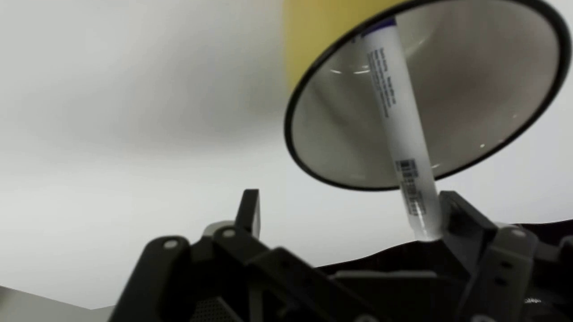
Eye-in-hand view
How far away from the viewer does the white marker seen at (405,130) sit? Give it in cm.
Approx. 13.9 cm

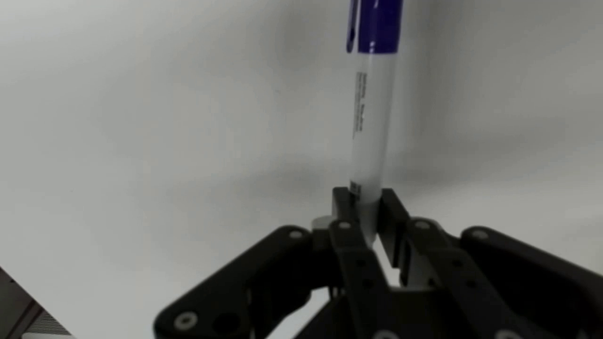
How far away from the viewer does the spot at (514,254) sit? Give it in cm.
Approx. 10.8 cm

